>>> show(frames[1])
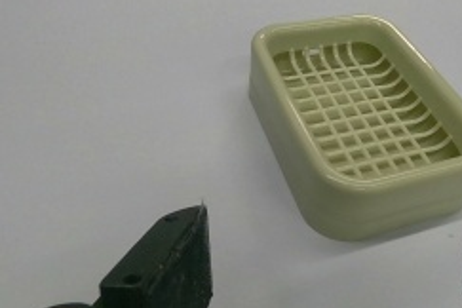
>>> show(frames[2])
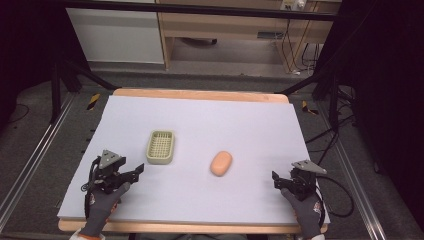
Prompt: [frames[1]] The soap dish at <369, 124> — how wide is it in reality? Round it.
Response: approx. 9 centimetres

